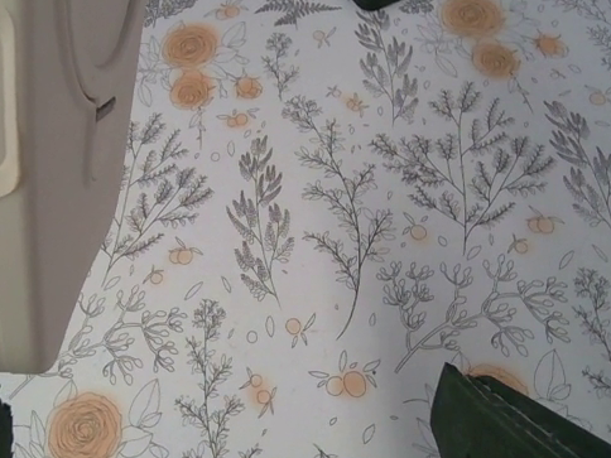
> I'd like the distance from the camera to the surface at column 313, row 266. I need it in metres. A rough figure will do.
0.31 m
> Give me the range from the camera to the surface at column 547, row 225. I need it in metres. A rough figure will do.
0.33 m
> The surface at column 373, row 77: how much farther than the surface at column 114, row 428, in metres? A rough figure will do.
0.10 m
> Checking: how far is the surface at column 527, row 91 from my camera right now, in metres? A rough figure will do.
0.37 m
